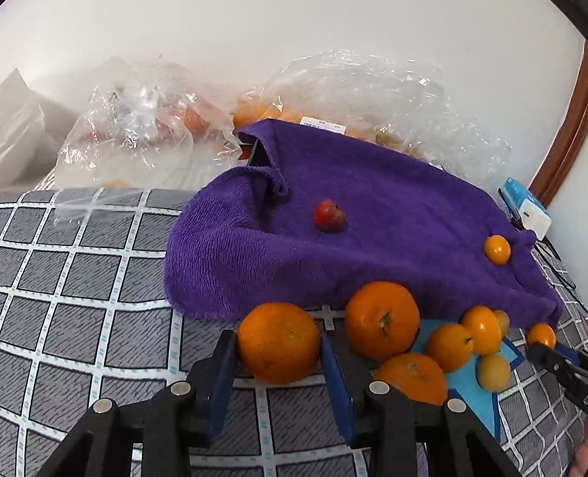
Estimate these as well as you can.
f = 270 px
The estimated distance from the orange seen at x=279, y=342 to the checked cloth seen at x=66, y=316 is 12.3 cm.
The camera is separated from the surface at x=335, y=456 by 9.1 cm.
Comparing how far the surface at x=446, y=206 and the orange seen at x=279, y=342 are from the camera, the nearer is the orange seen at x=279, y=342.
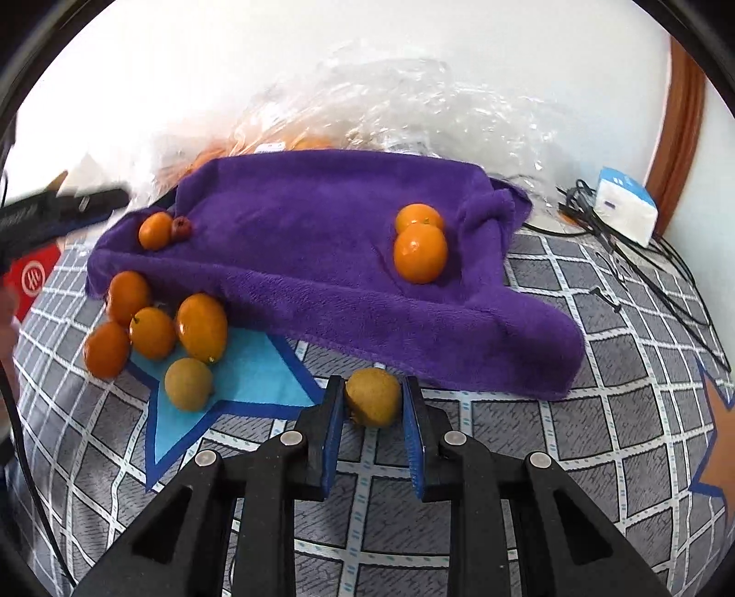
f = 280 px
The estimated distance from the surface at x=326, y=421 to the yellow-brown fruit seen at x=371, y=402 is 2.4 cm.
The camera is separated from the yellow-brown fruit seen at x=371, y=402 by 10.2 cm.
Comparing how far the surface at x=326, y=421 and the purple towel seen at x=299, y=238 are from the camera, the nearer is the surface at x=326, y=421.
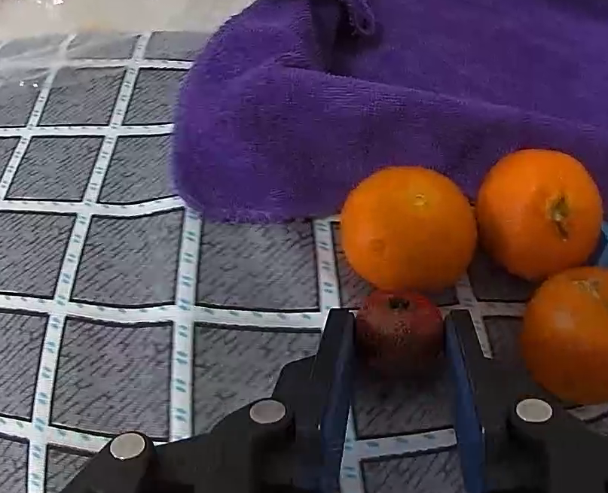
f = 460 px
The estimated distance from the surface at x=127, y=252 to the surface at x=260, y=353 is 5.4 cm.
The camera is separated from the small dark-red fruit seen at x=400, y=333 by 11.3 cm.
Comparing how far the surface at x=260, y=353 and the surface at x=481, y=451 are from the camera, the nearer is the surface at x=481, y=451.
